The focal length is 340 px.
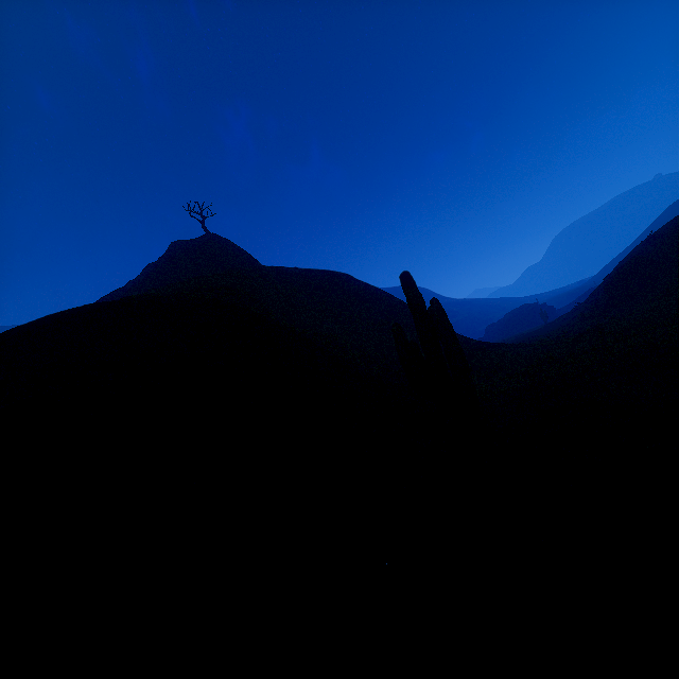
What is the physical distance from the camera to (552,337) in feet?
85.4

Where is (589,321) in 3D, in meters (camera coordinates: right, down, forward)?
(18.46, -1.29, 25.08)

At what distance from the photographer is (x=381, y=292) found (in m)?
29.0

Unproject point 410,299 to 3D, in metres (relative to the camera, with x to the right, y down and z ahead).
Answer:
(1.75, -0.99, 8.41)

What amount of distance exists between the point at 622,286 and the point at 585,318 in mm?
4262

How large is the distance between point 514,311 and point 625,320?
62571 mm

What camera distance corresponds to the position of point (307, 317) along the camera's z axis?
22.3m

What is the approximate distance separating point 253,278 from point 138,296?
405 inches

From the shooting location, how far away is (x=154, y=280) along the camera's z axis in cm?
3070

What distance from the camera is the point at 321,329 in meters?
22.0

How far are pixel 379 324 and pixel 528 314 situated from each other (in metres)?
59.3

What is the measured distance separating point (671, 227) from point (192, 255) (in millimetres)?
42298

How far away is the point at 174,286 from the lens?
1886 centimetres

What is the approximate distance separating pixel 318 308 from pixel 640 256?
75.0ft

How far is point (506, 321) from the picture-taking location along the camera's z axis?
72.8m

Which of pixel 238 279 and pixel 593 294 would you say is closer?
pixel 238 279

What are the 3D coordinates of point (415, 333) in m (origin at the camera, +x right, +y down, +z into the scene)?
(5.35, -0.41, 23.92)

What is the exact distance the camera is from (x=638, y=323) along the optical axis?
16219 mm

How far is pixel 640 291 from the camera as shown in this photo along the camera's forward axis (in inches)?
888
